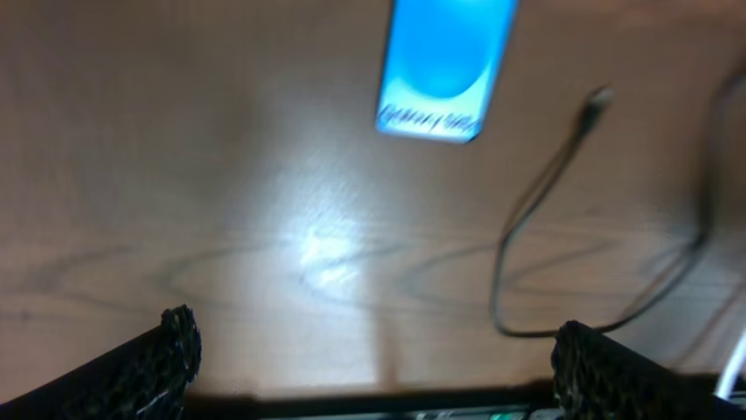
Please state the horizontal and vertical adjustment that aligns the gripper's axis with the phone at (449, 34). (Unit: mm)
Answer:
It's 46 mm right and 67 mm up in the gripper's frame.
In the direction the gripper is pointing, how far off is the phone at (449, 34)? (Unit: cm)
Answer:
18.6 cm along the approach axis.
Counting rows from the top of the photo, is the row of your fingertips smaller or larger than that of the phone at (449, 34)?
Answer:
The row number is larger for the fingertips.
